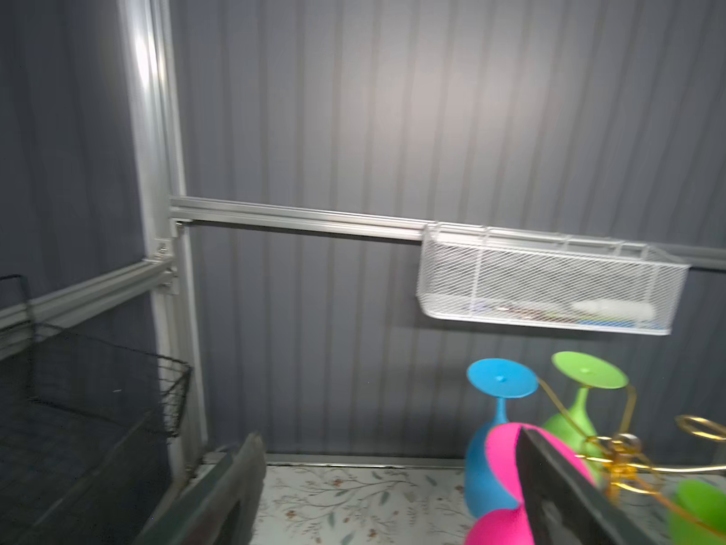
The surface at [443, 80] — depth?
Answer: 47.3 centimeters.
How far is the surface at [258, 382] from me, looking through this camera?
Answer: 63.2 centimeters.
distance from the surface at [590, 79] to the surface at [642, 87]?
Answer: 9.1 centimeters.
